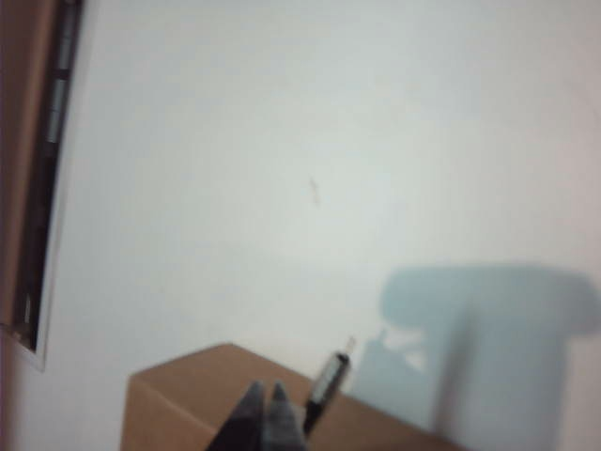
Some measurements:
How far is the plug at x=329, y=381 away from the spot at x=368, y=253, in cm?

7.7 cm

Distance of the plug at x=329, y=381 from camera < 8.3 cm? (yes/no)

no

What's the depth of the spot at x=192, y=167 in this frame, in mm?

280 mm

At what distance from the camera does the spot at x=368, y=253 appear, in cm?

20.7 cm

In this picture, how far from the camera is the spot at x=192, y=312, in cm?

27.8 cm

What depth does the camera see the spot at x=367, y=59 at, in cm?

21.1 cm

